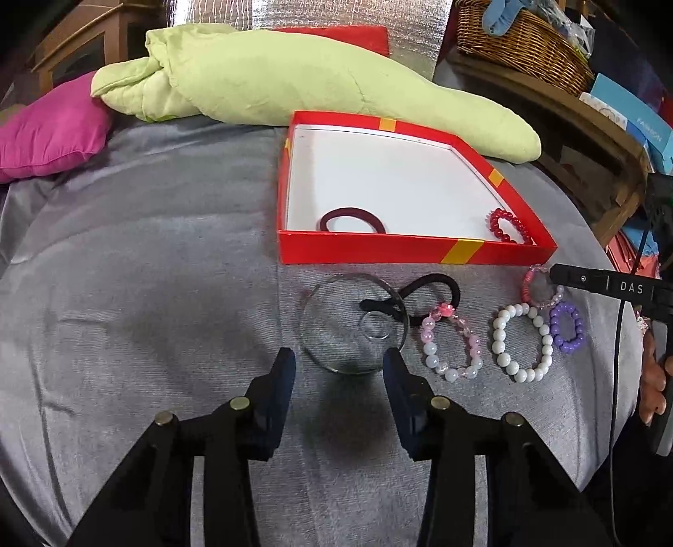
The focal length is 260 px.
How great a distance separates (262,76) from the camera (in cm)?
25.5

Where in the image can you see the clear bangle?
(354, 323)

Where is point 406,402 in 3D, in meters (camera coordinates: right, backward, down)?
(0.024, -0.080, 0.039)

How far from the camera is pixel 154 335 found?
13.2 cm

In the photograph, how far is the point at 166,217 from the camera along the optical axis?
198 millimetres

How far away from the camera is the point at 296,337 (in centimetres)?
14.5

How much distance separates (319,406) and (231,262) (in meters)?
0.116

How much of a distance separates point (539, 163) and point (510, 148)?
1.526ft

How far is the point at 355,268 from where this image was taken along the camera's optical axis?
0.586ft

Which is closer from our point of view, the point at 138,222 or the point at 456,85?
the point at 138,222

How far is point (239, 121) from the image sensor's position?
0.314 m

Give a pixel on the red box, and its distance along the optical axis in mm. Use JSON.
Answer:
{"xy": [404, 249], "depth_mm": 174}

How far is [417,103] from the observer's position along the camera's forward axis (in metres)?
0.306

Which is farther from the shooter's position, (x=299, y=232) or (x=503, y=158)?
(x=503, y=158)

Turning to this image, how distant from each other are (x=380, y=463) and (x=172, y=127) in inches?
20.00

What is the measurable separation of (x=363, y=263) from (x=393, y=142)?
0.806ft

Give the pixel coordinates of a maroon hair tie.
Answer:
(352, 218)

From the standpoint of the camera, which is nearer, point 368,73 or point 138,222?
point 138,222

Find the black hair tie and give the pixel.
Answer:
[435, 284]

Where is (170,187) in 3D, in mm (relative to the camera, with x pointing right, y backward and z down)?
(-184, -228, -112)

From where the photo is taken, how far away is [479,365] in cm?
14.0
